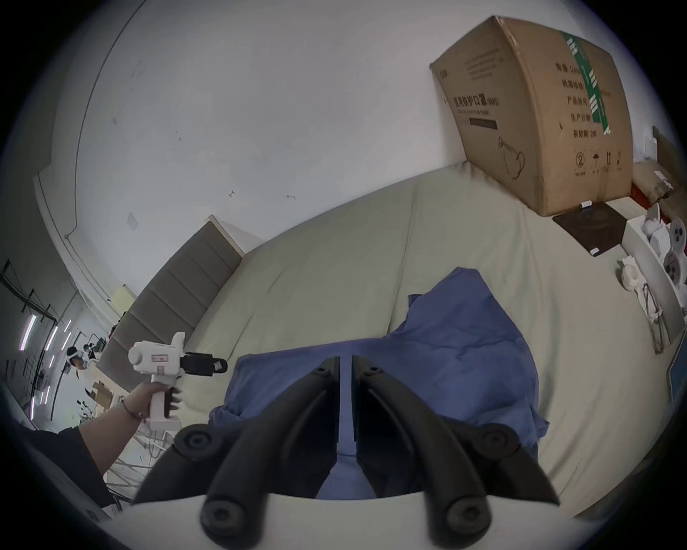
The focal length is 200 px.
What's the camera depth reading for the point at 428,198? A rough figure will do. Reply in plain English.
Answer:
The point at 428,198 sits 64 cm from the camera.
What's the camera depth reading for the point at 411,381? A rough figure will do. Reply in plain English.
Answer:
The point at 411,381 sits 26 cm from the camera.
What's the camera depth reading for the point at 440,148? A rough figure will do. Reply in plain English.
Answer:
The point at 440,148 sits 76 cm from the camera.
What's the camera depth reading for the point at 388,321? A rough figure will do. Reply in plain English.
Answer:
The point at 388,321 sits 37 cm from the camera.
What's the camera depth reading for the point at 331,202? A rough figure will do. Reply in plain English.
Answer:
The point at 331,202 sits 105 cm from the camera.
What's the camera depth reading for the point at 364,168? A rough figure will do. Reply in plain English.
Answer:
The point at 364,168 sits 90 cm from the camera.
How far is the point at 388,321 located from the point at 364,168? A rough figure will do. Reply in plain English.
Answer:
The Euclidean distance from the point at 388,321 to the point at 364,168 measures 80 cm.
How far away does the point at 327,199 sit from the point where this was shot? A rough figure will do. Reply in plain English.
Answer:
The point at 327,199 sits 104 cm from the camera.
